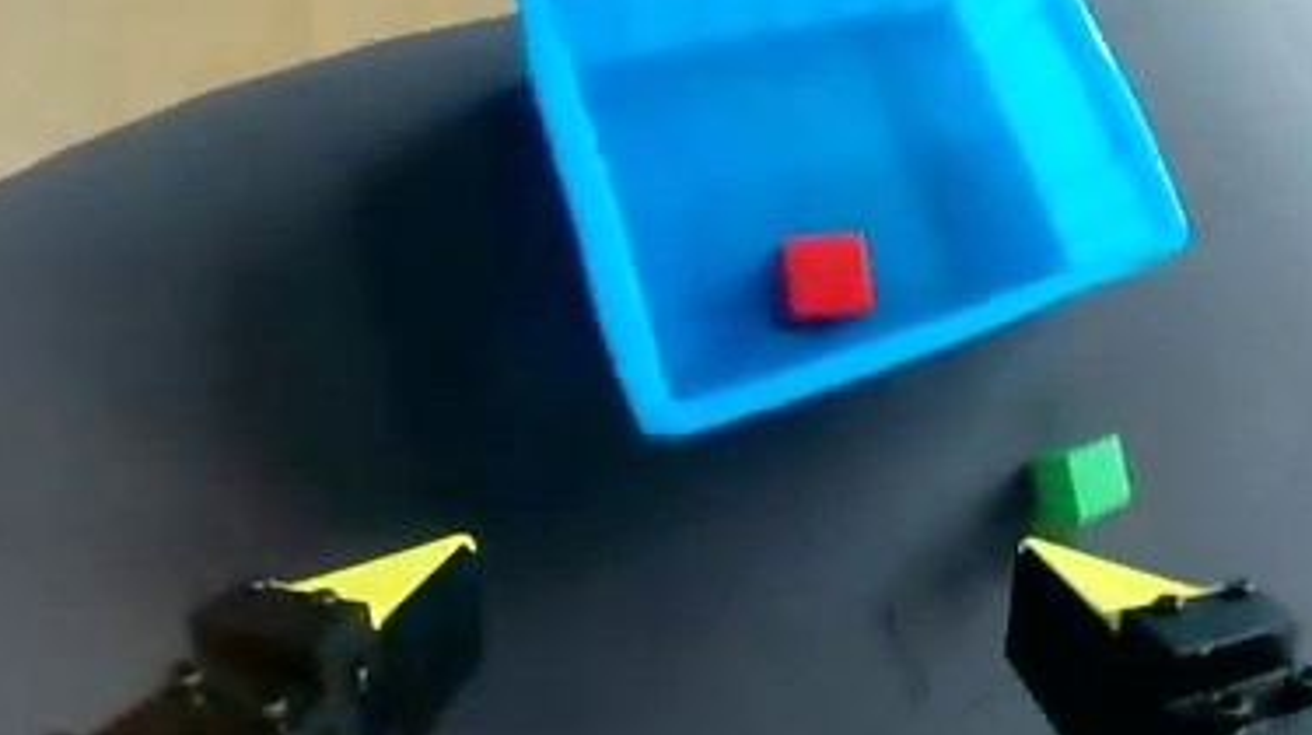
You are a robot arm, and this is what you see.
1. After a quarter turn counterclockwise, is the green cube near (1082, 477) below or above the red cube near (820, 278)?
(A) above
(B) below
A
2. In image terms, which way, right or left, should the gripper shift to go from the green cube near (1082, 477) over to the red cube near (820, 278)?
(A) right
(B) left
B
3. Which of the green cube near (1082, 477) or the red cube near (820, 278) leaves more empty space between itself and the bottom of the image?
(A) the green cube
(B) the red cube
B
